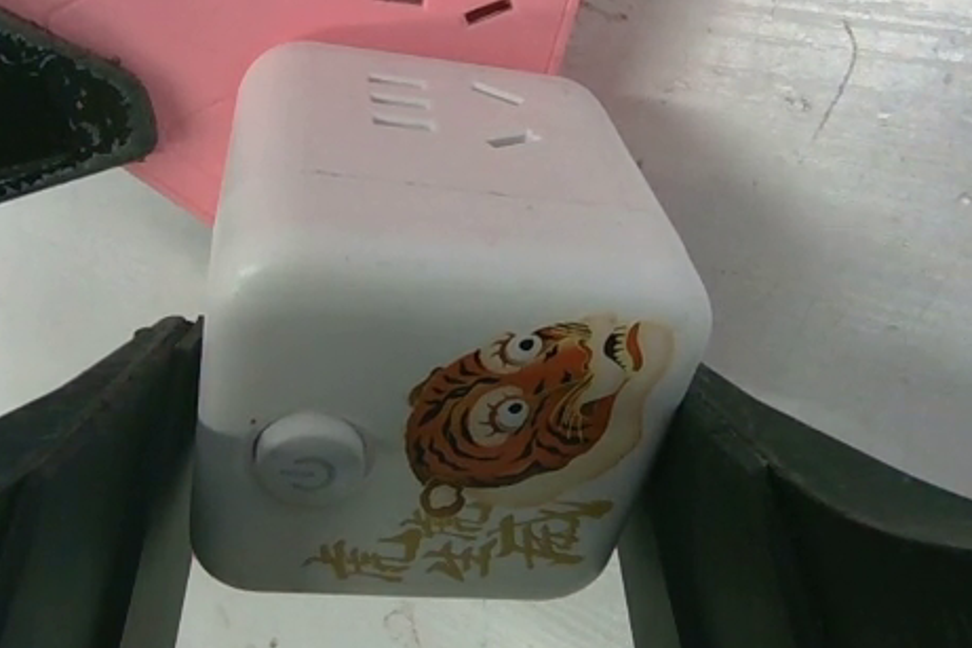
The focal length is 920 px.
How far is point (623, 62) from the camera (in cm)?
17.3
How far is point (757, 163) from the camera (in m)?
0.161
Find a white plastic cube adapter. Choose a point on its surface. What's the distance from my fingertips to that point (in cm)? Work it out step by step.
Where the fingertips would meet: pixel (406, 339), depth ≈ 14.9 cm
White plastic cube adapter: pixel (460, 313), depth ≈ 9.7 cm
Forward = object depth - fingertip depth = 9.7 - 14.9 = -5.2 cm
Right of the fingertips ≈ 0.7 cm
Down from the fingertips ≈ -0.9 cm
Total distance = sqrt(forward^2 + right^2 + down^2) = sqrt((-5.2)^2 + 0.7^2 + (-0.9)^2) = 5.3 cm
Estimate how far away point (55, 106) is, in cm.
13.0
